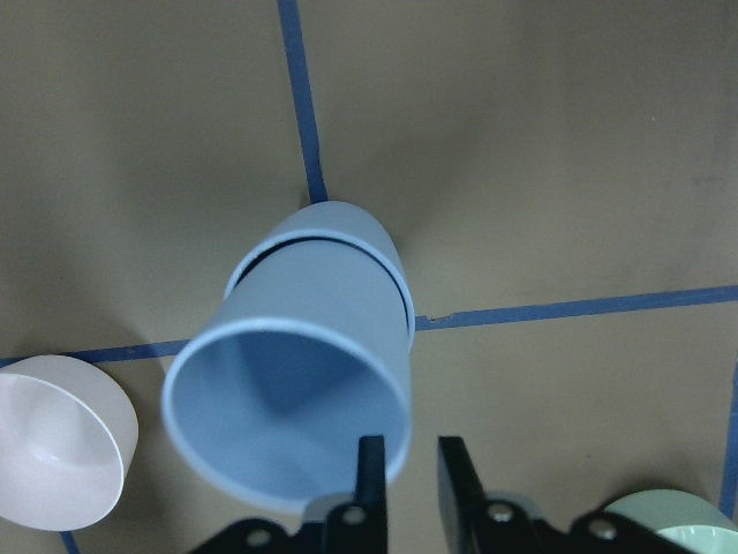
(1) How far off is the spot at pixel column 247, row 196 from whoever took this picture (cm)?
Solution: About 30.9 cm from the camera.
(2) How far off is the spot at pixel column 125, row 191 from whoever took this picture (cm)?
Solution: About 31.2 cm from the camera.
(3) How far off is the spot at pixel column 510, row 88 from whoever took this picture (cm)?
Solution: About 27.9 cm from the camera.
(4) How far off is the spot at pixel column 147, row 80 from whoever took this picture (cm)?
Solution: About 28.9 cm from the camera.
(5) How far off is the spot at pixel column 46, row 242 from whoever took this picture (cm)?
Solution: About 32.7 cm from the camera.
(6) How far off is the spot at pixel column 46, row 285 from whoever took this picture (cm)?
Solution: About 33.7 cm from the camera.
